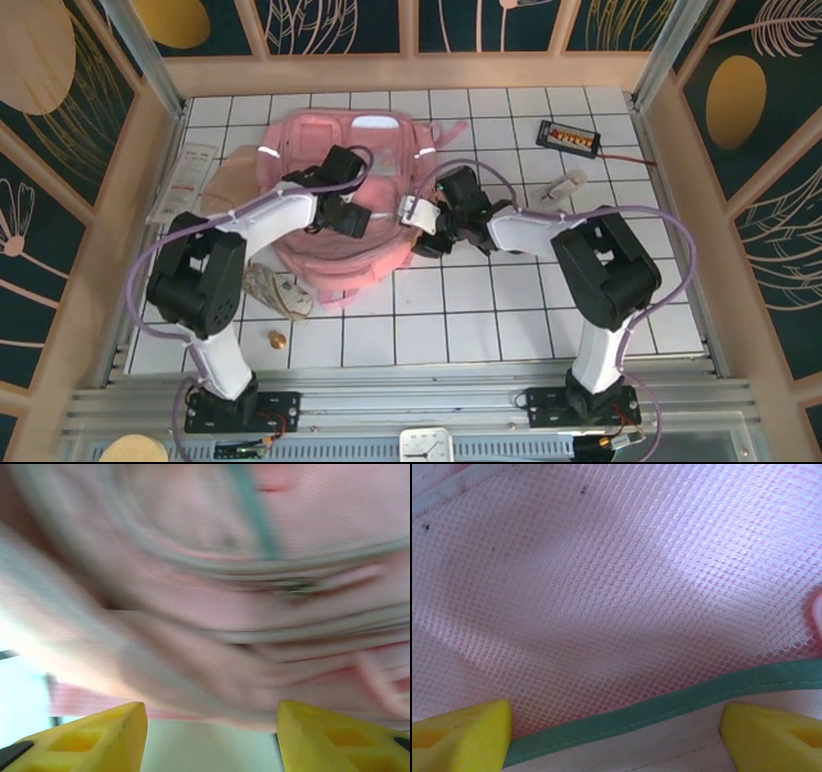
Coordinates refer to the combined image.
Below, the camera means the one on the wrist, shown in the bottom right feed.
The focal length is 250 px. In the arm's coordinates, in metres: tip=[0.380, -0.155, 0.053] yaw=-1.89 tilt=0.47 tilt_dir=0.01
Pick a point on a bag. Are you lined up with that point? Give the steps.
Bag: at (617, 579)
Spot straight below the gripper: (619, 711)
Gap right in the image ≈ 0.000 m
Gap up in the image ≈ 0.048 m
Image right, in the arm's axes = (cos(yaw), sin(yaw)) = (cos(-1.89), sin(-1.89)) = (-0.314, -0.949)
Image up, in the arm's axes = (-sin(yaw), cos(yaw)) = (0.949, -0.314)
Move = gap right × image right + gap up × image up = 0.000 × (-0.314, -0.949) + 0.048 × (0.949, -0.314) = (0.046, -0.015) m
Target = tip + move = (0.380, -0.155) + (0.046, -0.015) = (0.426, -0.170) m
Distance to move = √(0.046² + (-0.015)²) = 0.048 m
Lined up (within 0.02 m)? 0.048 ≥ 0.02, so no
